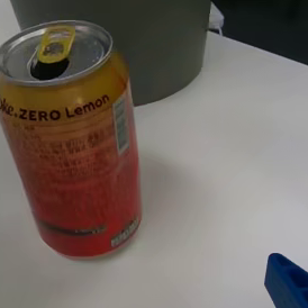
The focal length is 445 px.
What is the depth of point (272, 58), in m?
0.400
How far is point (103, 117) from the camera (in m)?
0.195
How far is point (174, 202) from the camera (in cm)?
29.2
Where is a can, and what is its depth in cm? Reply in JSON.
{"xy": [70, 139], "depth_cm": 19.5}
